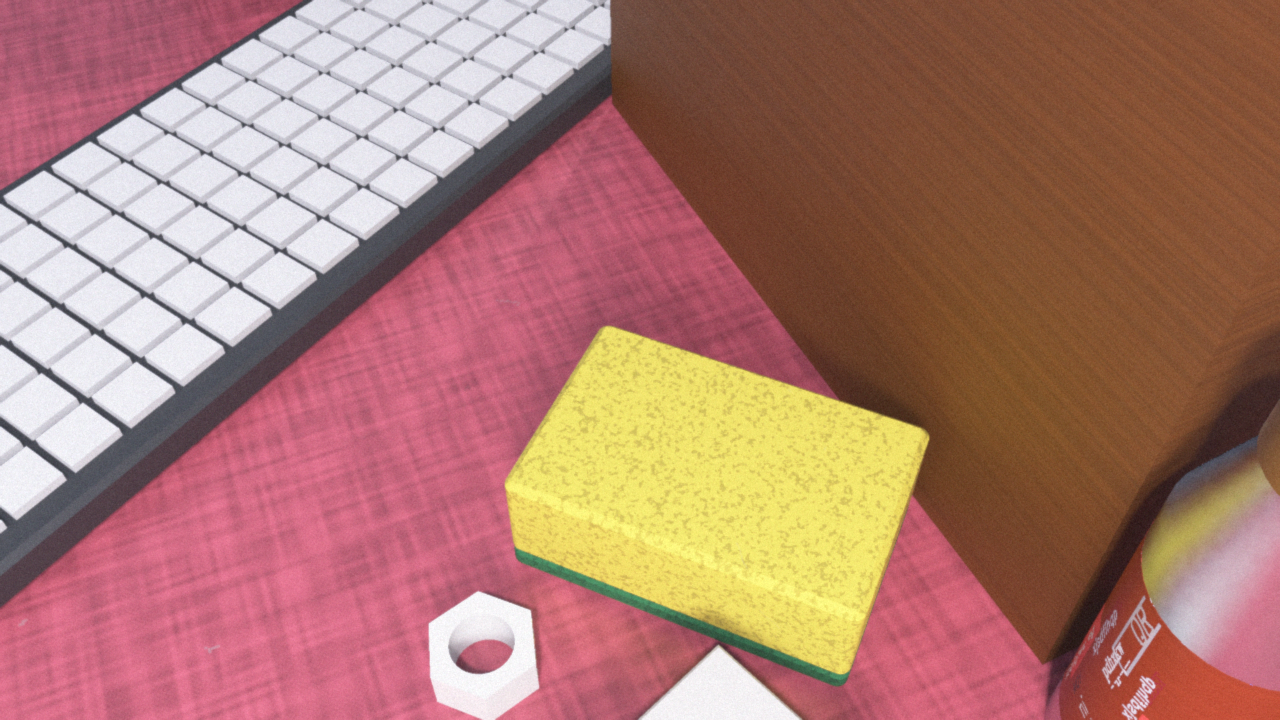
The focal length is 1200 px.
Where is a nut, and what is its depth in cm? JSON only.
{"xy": [470, 630], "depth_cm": 30.8}
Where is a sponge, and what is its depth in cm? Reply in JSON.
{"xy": [717, 500], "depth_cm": 29.8}
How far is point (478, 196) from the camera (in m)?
0.418
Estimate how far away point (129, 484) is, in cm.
33.8
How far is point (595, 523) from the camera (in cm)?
29.6
